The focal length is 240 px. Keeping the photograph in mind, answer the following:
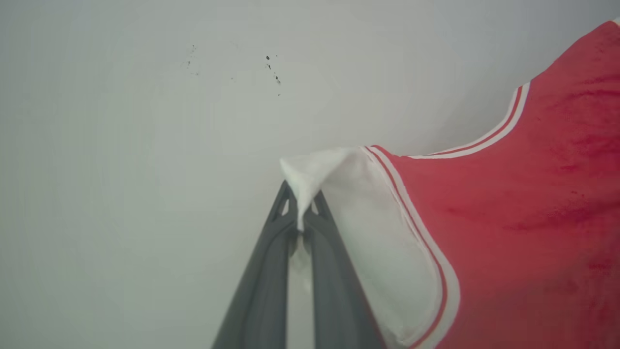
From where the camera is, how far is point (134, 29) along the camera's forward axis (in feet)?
0.88

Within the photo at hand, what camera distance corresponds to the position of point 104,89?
274mm

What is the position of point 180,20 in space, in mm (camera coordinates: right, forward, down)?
(-152, 278, -176)

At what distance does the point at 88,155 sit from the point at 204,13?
0.22 m

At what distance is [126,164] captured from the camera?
28.9 cm

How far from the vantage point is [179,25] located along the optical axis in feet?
0.92

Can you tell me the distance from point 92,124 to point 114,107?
0.109 ft

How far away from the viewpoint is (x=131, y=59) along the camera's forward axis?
0.28 m

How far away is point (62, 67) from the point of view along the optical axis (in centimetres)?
26.0

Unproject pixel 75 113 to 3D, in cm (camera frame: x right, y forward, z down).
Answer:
(-27.8, 27.1, -6.4)

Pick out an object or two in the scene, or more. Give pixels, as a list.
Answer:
- pale plain wall (145, 145)

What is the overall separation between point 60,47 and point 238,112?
21.2cm

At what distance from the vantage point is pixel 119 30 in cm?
26.5

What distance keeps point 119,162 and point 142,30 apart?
0.16 metres

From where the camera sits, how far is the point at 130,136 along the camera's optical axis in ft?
0.94
